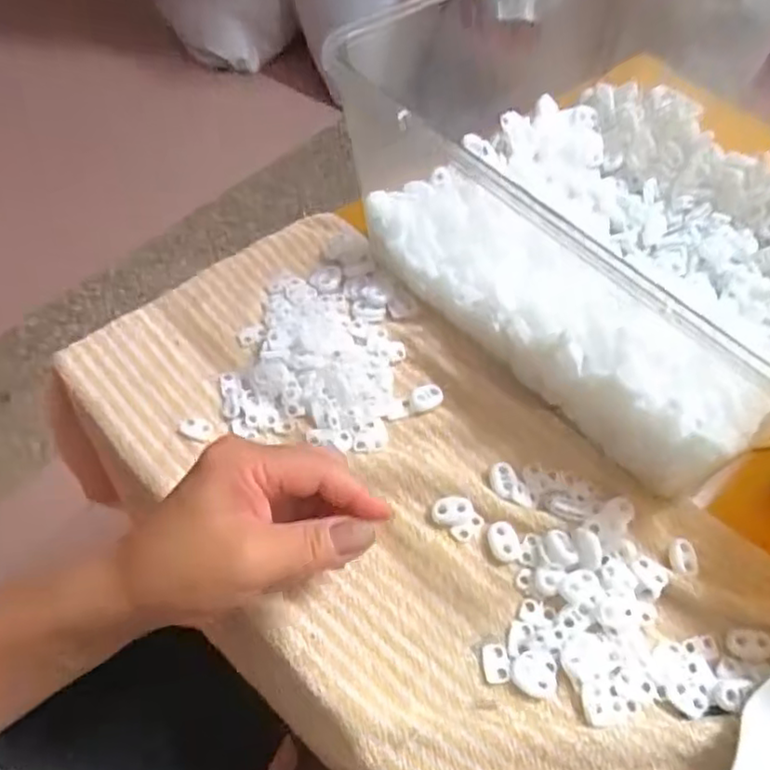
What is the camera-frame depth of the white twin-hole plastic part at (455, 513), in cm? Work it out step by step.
Edge pixels: (430, 515), (475, 515)
Physical span across the view ≈ 2.5 cm
Span in pixels = 475 - 430 = 45 px
Focal length ≈ 640 px
Depth = focal length × physical span / span in pixels = 640 × 2.5 / 45 = 35.6 cm
